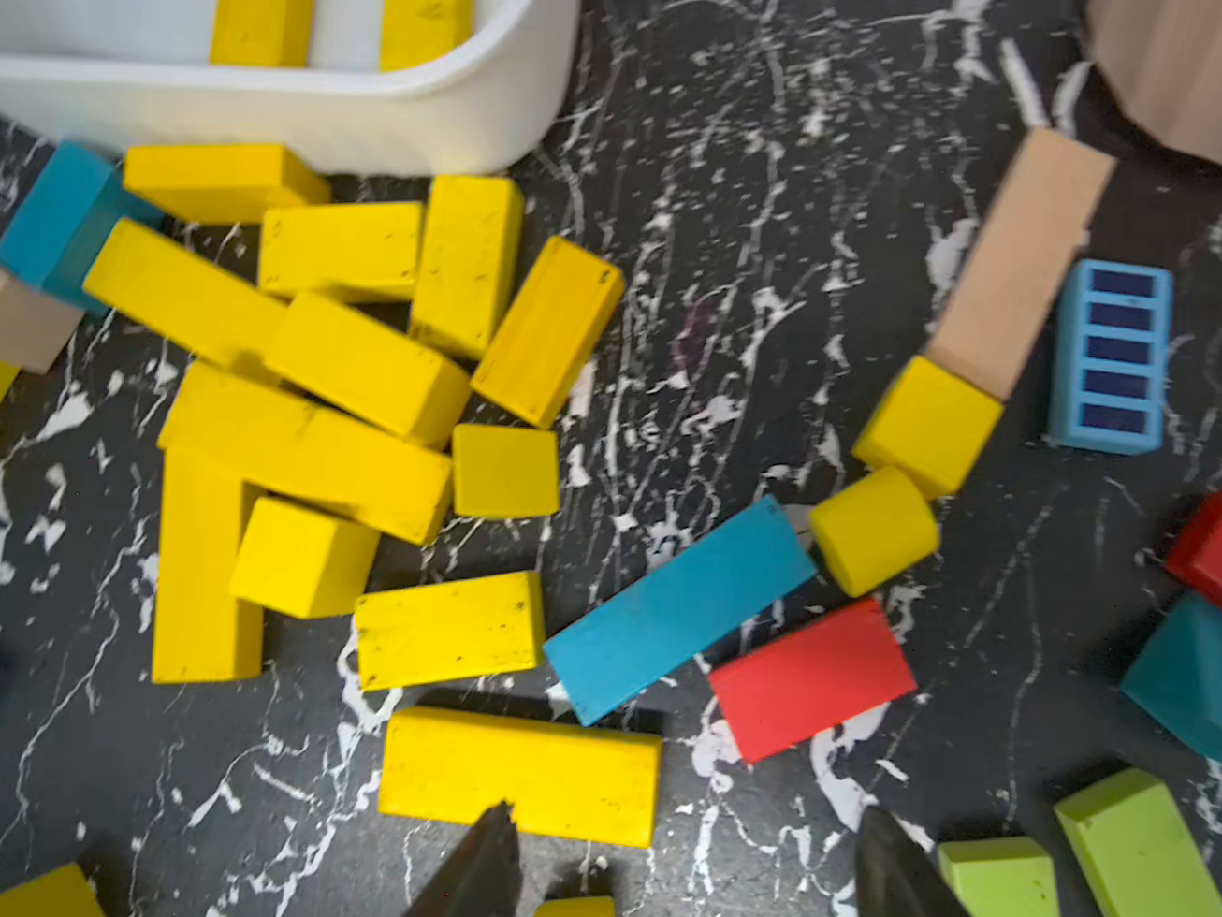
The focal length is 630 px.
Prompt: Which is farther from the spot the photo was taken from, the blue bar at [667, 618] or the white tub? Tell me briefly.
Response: The white tub is the more distant one.

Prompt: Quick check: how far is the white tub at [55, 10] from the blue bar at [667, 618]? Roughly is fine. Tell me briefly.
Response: It comes to 13 in.

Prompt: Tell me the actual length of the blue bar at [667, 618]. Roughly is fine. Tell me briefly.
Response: Approximately 3 in.

